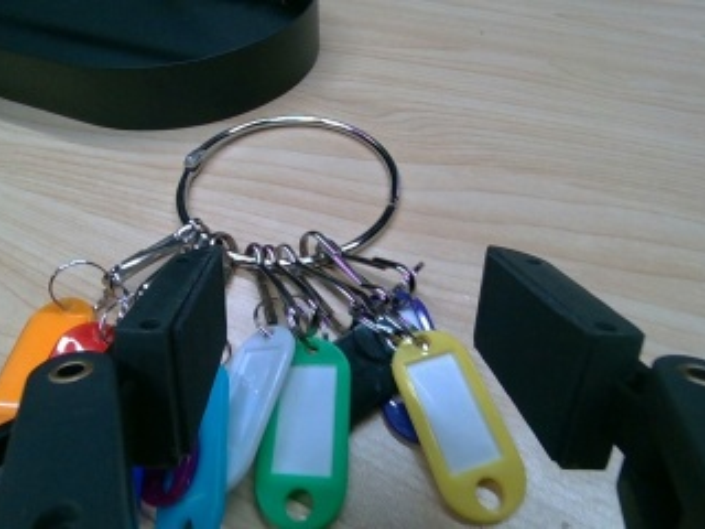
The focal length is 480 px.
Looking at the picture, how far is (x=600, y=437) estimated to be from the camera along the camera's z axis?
7.5 cm

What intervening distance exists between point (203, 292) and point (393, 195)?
0.112 m

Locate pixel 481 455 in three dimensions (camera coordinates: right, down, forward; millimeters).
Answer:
(30, 45, 117)

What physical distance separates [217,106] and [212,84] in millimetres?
11

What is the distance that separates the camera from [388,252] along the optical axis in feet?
0.545

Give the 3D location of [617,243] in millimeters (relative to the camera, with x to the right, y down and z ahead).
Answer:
(91, -7, 173)

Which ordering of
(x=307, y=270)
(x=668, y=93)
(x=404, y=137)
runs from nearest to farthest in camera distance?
(x=307, y=270), (x=404, y=137), (x=668, y=93)

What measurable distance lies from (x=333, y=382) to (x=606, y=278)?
0.099m

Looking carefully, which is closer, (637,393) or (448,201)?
(637,393)

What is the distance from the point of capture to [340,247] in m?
0.156

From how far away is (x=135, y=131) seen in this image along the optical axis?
0.688 ft

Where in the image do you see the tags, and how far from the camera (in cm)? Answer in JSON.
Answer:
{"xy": [309, 397], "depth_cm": 12.1}

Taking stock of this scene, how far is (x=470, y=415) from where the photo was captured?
0.398 ft

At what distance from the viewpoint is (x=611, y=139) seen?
0.696ft

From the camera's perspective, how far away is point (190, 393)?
71mm

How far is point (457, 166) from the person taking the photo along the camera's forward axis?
0.198 metres

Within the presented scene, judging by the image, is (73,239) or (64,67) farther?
(64,67)

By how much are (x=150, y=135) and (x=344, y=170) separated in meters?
0.090
